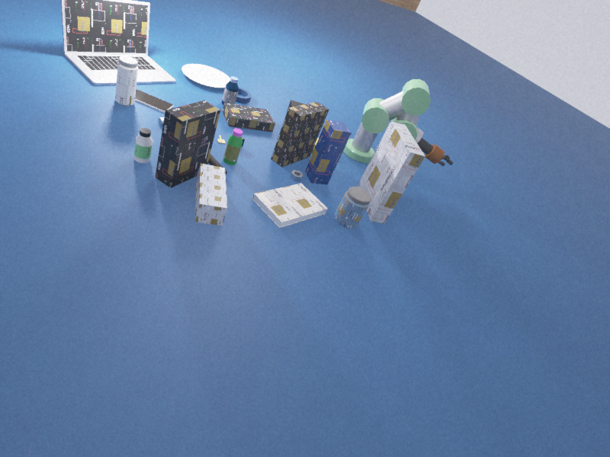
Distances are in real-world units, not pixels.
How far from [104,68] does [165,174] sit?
27.42 inches

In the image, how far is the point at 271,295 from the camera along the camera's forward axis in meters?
1.02

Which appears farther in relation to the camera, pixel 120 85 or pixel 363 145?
pixel 363 145

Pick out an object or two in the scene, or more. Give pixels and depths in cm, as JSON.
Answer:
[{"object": "box", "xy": [390, 170], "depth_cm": 135.7}, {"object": "jar", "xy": [126, 81], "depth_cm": 138.2}, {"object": "bottle", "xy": [233, 147], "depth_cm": 135.0}, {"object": "book", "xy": [290, 204], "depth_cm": 129.8}]

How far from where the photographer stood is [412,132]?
1635 millimetres

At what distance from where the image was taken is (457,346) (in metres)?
1.11

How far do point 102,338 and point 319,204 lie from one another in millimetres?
765

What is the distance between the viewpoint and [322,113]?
148.1cm

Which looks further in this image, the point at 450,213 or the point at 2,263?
the point at 450,213

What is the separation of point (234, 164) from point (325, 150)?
0.31 metres

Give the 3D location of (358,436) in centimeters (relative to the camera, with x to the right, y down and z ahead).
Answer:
(10.6, 41.1, 82.3)

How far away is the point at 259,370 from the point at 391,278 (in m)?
0.53

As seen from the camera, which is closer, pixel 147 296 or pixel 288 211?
pixel 147 296

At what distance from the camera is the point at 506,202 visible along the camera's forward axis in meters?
1.96

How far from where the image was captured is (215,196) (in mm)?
1131

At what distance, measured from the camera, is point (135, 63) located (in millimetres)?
1366

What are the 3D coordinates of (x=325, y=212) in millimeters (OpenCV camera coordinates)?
(66, -54, 1361)

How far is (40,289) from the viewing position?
2.705 ft
